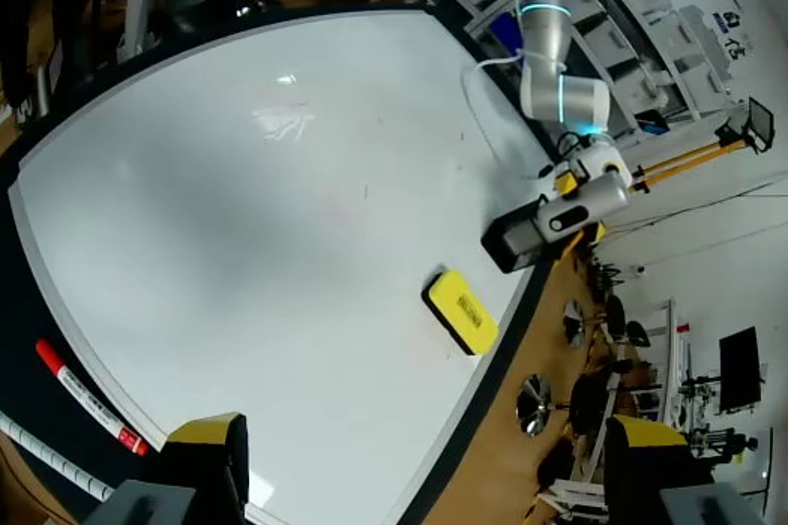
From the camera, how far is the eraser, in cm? about 37.5 centimeters
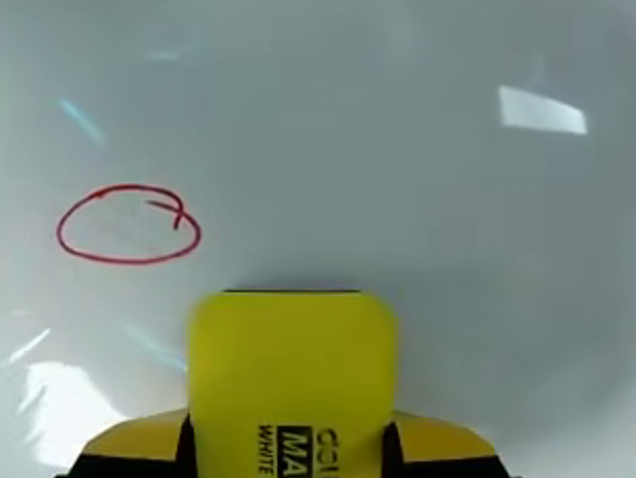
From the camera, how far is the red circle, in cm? about 13.0 centimeters
